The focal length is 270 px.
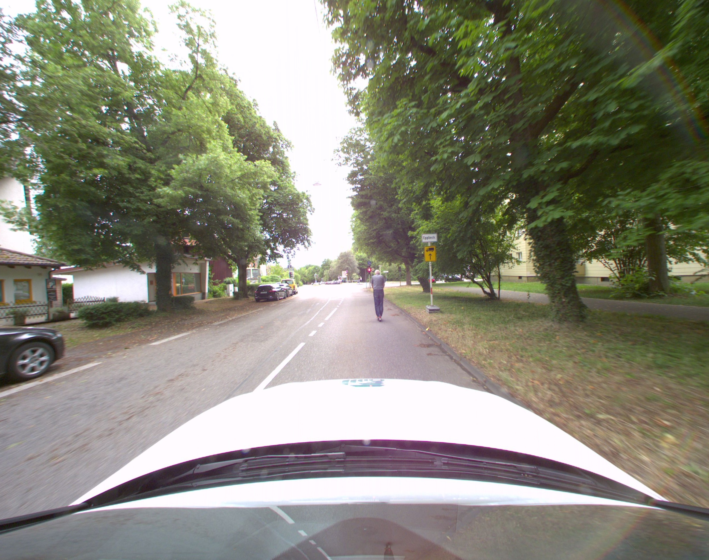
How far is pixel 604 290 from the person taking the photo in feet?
49.5

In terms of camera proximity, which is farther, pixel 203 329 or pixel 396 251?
pixel 396 251

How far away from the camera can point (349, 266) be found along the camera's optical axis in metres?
79.6

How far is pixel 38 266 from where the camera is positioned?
13.7 meters

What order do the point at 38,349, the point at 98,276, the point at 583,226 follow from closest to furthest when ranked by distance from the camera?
the point at 38,349 < the point at 583,226 < the point at 98,276

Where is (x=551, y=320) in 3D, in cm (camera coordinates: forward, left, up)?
(581, -420, -90)

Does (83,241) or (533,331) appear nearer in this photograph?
(533,331)

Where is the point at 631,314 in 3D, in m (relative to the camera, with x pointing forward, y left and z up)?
(7.07, -7.26, -0.95)

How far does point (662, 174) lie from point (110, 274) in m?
28.6

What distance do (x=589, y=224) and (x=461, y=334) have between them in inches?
140

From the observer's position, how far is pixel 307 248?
25.1 meters

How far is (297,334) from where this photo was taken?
7.55 metres

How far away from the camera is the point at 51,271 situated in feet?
47.1

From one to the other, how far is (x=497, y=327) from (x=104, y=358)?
8.87 metres

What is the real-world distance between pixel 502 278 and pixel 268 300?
18.0 m

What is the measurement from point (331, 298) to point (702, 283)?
22693mm

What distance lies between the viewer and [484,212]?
1031 centimetres

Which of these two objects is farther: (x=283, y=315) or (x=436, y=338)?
(x=283, y=315)

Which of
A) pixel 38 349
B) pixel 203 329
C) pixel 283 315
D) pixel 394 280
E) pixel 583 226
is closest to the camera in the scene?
pixel 38 349

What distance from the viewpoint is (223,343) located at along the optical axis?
21.9 feet

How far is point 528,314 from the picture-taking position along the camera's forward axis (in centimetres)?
802

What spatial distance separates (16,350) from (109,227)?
33.4 feet

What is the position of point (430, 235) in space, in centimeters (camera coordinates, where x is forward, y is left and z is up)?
(1032, -278, 166)
